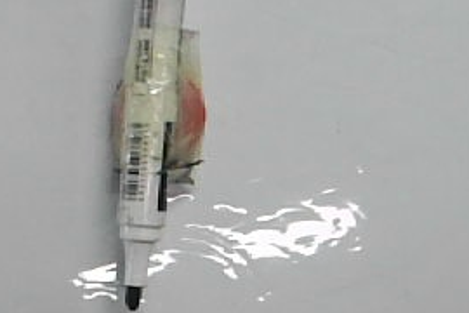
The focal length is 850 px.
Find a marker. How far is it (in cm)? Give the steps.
Location: (151, 103)
Endpoints: (123, 85), (177, 88)
Apparent span = √((177 − 123)² + (88 − 85)²) = 54 px
Physical span ≈ 1.6 cm
Depth = focal length × physical span / apparent span = 850 × 1.6 / 54 = 25.2 cm
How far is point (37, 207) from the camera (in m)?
0.27
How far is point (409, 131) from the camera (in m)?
0.32
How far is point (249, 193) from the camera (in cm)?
29.8
